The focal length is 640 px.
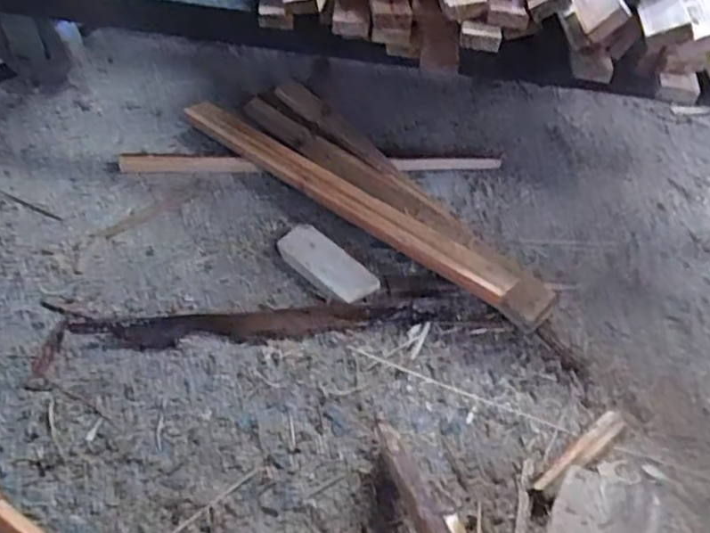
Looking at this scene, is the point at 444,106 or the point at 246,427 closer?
the point at 246,427

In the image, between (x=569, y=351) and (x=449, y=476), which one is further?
(x=569, y=351)

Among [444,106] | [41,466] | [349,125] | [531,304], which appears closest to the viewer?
[41,466]

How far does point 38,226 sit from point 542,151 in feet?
2.234

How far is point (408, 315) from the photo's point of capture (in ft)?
2.239

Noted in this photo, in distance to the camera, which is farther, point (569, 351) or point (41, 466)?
point (569, 351)

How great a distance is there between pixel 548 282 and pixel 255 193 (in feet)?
1.214

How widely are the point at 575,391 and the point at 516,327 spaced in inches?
3.51

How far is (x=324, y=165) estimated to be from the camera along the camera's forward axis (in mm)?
786

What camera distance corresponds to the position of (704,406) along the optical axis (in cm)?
65.6

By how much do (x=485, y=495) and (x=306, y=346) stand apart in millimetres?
218

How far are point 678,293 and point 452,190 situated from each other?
298mm

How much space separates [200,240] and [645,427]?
1.647ft

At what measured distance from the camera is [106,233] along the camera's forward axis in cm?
71.3

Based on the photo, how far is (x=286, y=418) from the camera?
58.7cm

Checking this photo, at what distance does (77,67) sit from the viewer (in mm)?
892

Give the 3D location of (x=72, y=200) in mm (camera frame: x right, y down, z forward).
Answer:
(-328, -76, 733)

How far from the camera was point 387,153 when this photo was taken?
88.0 cm

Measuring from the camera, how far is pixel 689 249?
83.7cm

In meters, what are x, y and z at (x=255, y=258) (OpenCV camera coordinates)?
(-0.113, -0.010, 0.724)

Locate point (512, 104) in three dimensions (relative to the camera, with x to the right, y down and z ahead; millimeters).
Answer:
(246, -253, 1015)

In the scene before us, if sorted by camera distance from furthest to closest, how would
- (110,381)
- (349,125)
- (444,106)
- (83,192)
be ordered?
(444,106) → (349,125) → (83,192) → (110,381)

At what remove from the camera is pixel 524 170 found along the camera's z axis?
35.67 inches
